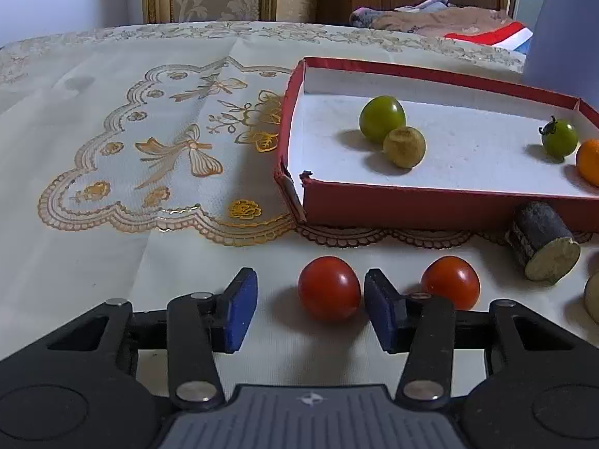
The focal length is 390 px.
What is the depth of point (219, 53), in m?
0.444
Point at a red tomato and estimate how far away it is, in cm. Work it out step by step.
Position in the image: (327, 285)
Edges: (314, 260), (343, 319)
Span in the image = sqrt((343 - 314)^2 + (319 - 260)^2) = 66 px
Real span ≈ 2.7 cm
Distance = focal length * real span / span in the image = 390 * 2.7 / 66 = 16.0 cm
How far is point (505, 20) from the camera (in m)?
1.653
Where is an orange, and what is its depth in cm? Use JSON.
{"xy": [597, 161], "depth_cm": 24.9}
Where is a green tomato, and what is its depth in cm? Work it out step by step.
Position in the image: (381, 115)
Edges: (362, 132), (399, 103)
Span in the image = sqrt((399 - 362)^2 + (132 - 103)^2) = 47 px
Real span ≈ 3.5 cm
Distance = focal length * real span / span in the image = 390 * 3.5 / 47 = 29.0 cm
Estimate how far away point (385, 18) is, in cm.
109.4
